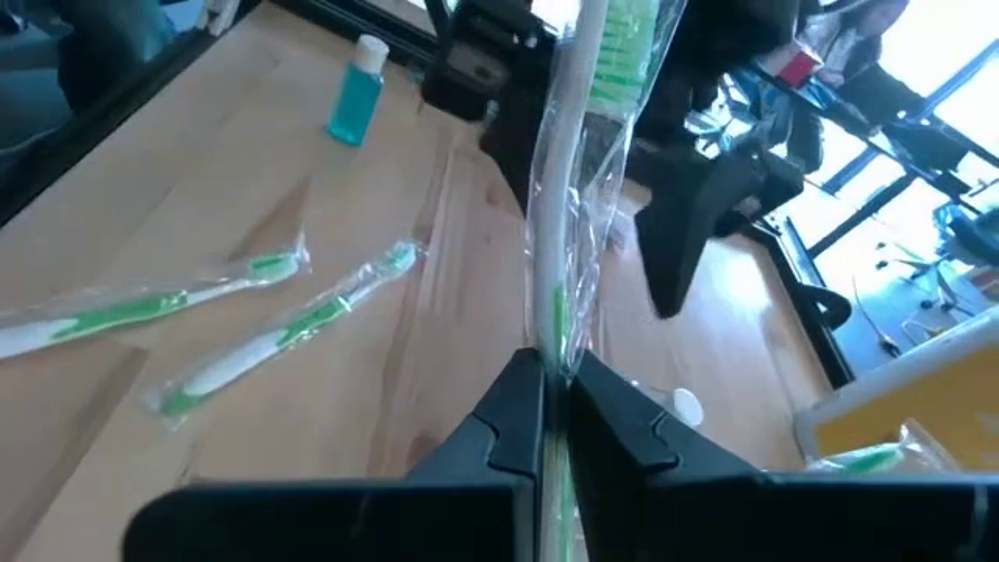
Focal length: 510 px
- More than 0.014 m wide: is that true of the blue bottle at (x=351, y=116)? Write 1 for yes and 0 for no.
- 1
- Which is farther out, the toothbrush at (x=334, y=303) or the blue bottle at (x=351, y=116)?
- The blue bottle sits farther back.
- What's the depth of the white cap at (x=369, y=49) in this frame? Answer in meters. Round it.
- The depth is 0.39 m.
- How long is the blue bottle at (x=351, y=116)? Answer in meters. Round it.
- Roughly 0.09 m at its longest.
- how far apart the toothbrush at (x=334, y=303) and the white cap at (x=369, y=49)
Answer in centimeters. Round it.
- ~20 cm
